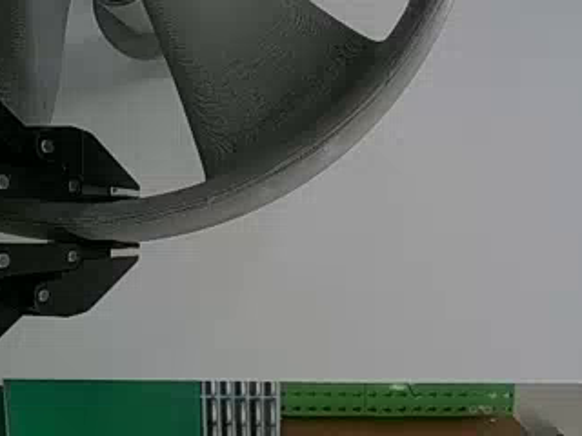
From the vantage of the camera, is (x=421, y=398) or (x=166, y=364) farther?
(x=421, y=398)

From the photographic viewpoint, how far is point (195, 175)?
335 millimetres

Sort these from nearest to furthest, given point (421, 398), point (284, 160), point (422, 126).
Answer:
point (284, 160)
point (422, 126)
point (421, 398)

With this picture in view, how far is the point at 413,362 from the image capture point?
0.35 metres

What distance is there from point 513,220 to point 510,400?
1.23m

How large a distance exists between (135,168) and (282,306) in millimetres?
173

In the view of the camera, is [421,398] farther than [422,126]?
Yes

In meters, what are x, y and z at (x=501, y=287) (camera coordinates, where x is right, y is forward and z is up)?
(0.184, 0.339, -0.061)

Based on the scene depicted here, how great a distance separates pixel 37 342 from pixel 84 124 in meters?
0.20

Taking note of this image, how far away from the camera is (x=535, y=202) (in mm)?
331

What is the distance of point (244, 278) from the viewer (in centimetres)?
34.3

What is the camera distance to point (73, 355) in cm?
35.2

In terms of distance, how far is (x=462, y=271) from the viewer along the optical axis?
0.34 meters

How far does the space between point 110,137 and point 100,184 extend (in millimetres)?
224

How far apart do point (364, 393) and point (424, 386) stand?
19.7 cm

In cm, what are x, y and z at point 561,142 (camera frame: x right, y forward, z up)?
(22.8, 32.6, 6.4)

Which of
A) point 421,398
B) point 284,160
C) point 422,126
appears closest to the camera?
point 284,160

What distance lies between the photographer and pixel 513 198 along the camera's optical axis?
1.087ft

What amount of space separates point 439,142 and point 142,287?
0.932 ft

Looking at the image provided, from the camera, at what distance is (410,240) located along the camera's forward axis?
0.34 metres

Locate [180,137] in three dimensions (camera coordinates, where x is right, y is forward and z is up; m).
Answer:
(-0.092, 0.332, 0.068)

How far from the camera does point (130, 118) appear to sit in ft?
1.08

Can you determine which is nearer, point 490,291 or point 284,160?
point 284,160
